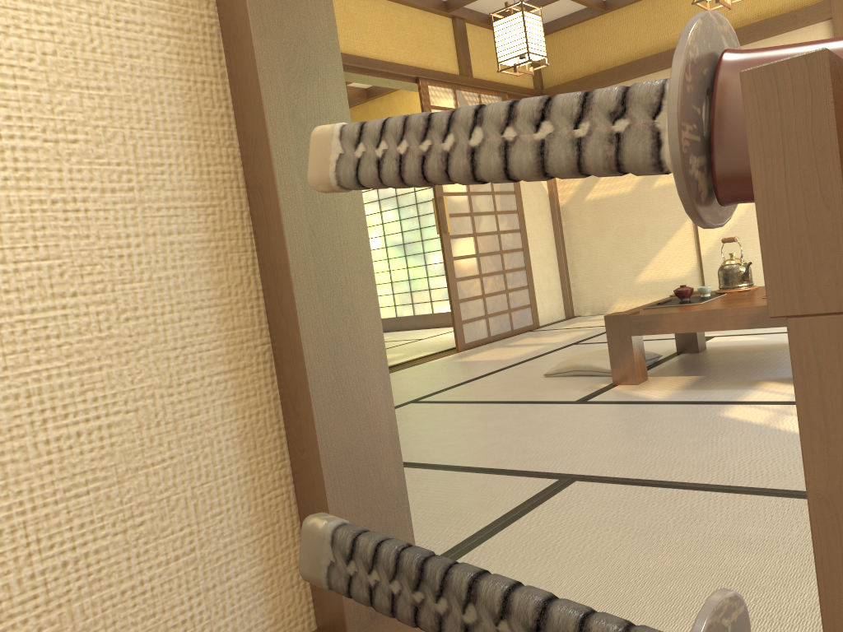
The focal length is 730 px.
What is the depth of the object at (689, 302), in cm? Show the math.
Endpoints: (643, 308), (726, 294)
Physical size ≈ 44.1 cm
Size in pixels = sqrt((726 - 643)^2 + (308 - 294)^2) = 84 px
Depth = focal length * physical size / size in pixels = 730 * 44.1 / 84 = 383.2 cm
